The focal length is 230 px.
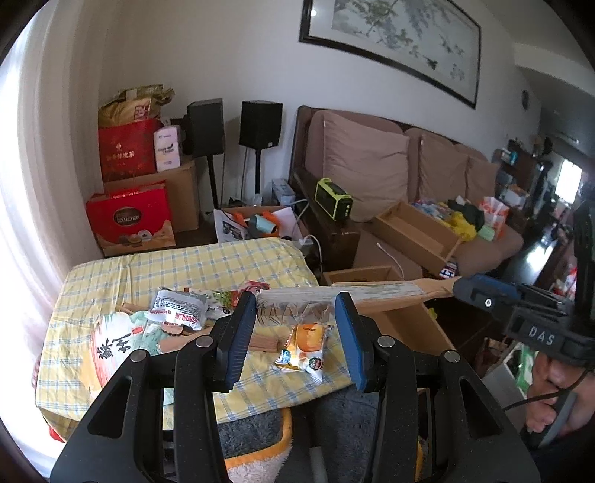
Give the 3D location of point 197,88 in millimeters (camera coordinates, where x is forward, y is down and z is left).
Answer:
(862, -733, 476)

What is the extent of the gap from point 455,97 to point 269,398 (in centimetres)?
215.0

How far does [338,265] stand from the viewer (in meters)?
0.712

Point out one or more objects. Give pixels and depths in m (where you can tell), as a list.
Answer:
- yellow checked table (178, 268): 0.447 m
- folded wooden fan (356, 295)

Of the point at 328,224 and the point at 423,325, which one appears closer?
the point at 423,325

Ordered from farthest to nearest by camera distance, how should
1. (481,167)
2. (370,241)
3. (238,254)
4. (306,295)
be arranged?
(481,167) > (370,241) > (238,254) > (306,295)

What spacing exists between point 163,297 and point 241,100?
104.3cm

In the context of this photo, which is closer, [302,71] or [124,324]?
[124,324]

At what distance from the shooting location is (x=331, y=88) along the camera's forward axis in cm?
106.3

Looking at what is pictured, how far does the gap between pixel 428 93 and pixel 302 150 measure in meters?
1.081

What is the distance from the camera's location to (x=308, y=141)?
1.100 metres

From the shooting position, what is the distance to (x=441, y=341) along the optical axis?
44.2 cm

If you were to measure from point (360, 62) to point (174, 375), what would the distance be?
1.482 m

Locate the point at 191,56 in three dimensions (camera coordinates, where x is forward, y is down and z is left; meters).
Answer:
(0.745, -0.871, 0.494)

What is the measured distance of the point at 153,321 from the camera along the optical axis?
29.7 cm

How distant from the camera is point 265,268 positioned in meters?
0.478

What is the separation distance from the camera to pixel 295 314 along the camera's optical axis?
134 millimetres

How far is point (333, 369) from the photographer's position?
0.979 feet
